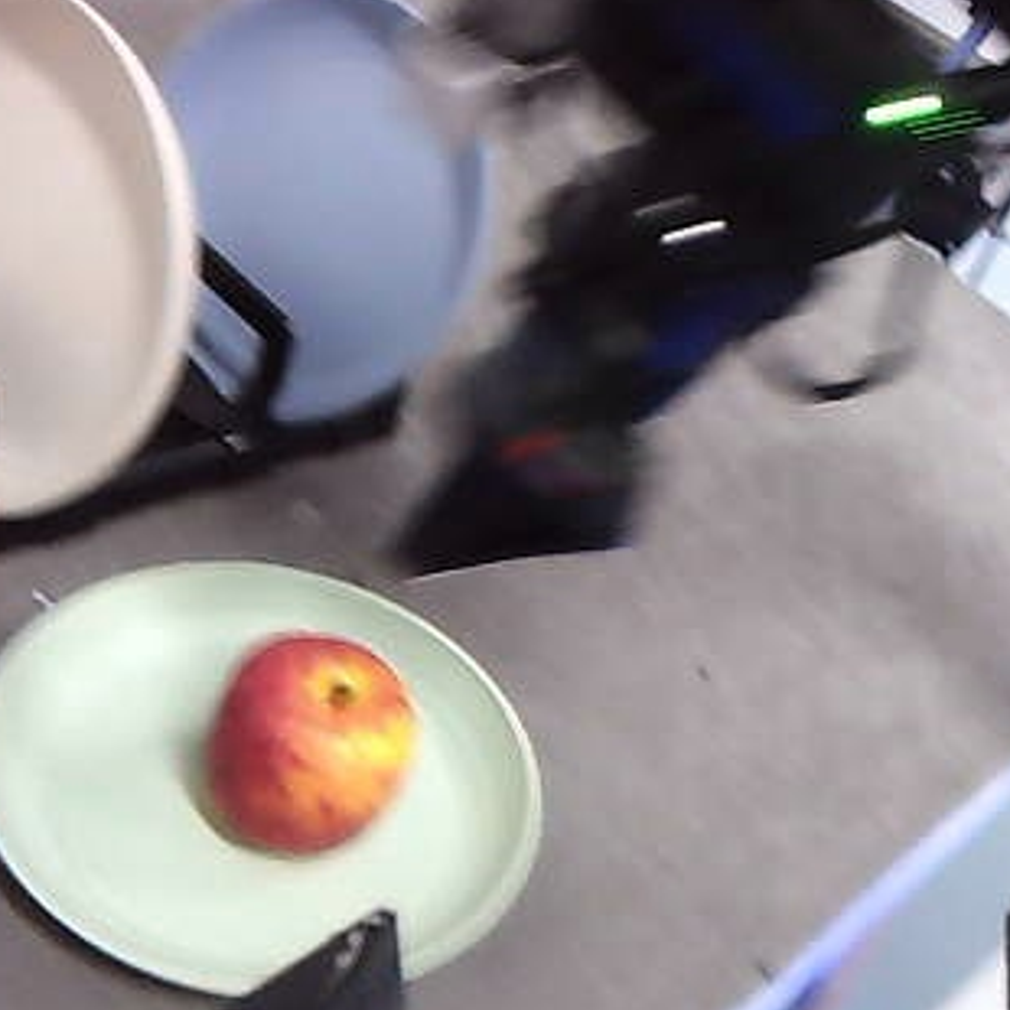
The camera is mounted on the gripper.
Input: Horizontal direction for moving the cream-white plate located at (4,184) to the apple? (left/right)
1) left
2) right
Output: 2
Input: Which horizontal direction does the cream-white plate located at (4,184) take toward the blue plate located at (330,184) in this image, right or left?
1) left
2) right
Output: 2
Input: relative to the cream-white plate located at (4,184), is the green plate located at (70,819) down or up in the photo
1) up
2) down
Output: 2
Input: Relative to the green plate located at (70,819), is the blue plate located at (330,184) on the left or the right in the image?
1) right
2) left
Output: 1
